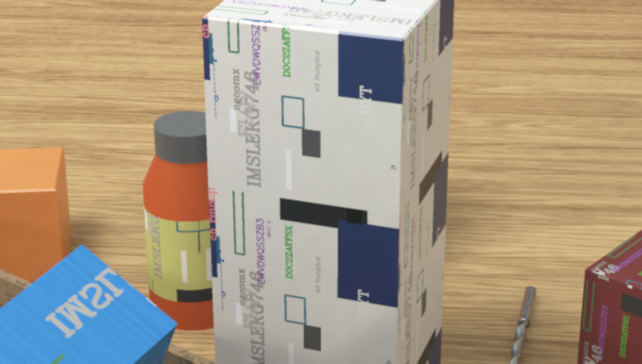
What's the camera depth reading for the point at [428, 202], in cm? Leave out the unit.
55.2
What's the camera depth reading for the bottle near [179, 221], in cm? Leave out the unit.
65.1
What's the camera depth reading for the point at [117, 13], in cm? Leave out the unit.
108.7
